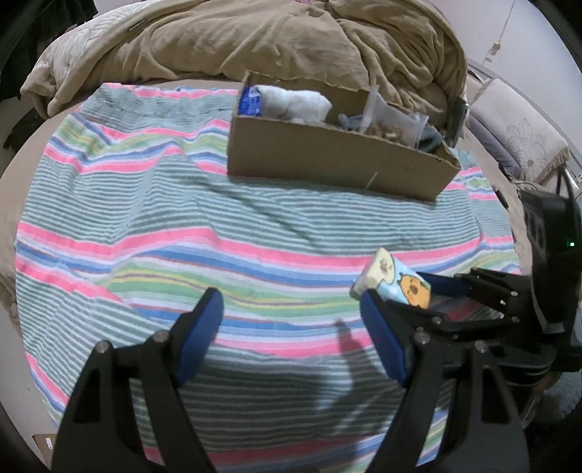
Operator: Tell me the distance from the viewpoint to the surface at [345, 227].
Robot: 19.6cm
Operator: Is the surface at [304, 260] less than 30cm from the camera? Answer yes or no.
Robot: yes
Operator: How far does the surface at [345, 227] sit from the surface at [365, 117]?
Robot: 11.1cm
